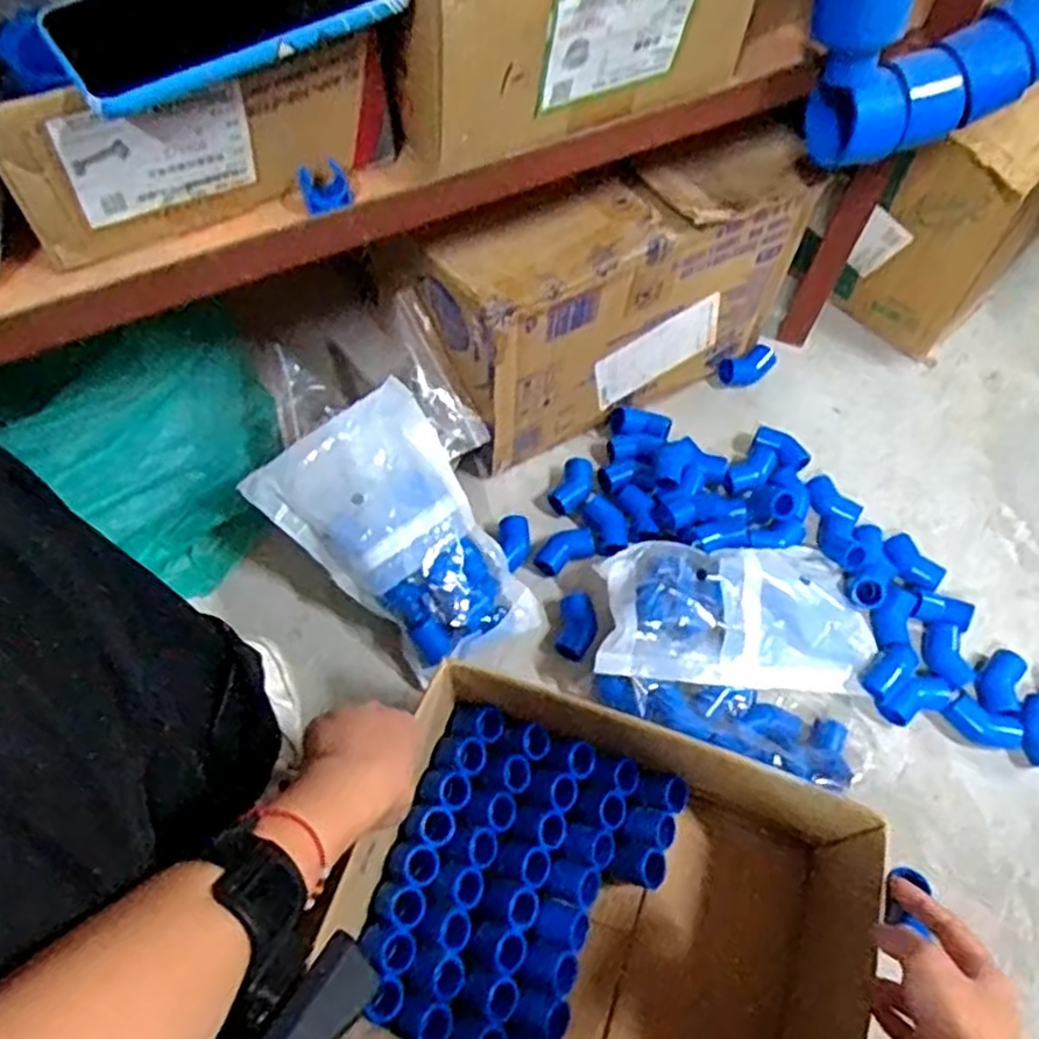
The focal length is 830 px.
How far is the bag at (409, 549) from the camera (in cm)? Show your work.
Edge pixels: (336, 414), (513, 672)
Physical size ≈ 25.1 cm
Size in pixels = √((513 - 336)² + (672 - 414)²) = 313 px
Distance = focal length × physical size / size in pixels = 830 × 25.1 / 313 = 66.6 cm
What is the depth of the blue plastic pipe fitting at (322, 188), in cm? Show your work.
Edge pixels: (302, 165), (317, 216)
Physical size ≈ 3.0 cm
Size in pixels = √((317 - 302)² + (216 - 165)²) = 53 px
Distance = focal length × physical size / size in pixels = 830 × 3.0 / 53 = 47.0 cm
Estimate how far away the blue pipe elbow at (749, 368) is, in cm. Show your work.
Edge pixels: (718, 380), (776, 353)
Physical size ≈ 6.3 cm
Size in pixels = √((776 - 718)² + (380 - 353)²) = 64 px
Distance = focal length × physical size / size in pixels = 830 × 6.3 / 64 = 81.7 cm
